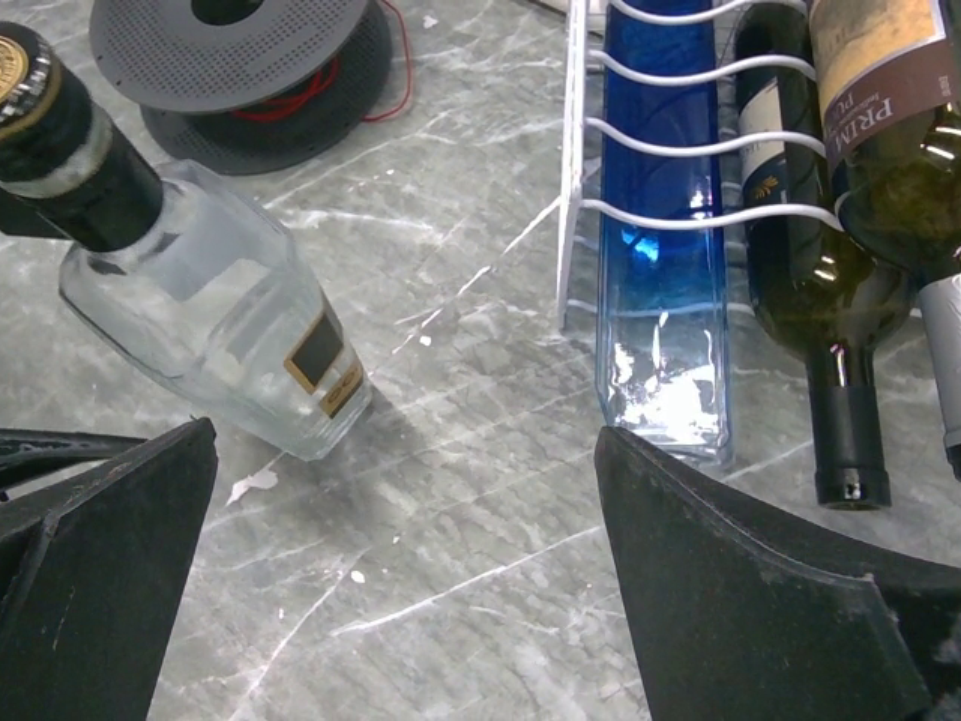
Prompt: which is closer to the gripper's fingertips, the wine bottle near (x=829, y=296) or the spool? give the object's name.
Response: wine bottle

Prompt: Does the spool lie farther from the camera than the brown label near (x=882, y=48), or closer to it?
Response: farther

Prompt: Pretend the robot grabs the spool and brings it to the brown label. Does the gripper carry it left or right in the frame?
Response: right

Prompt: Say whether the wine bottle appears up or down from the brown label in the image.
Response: down

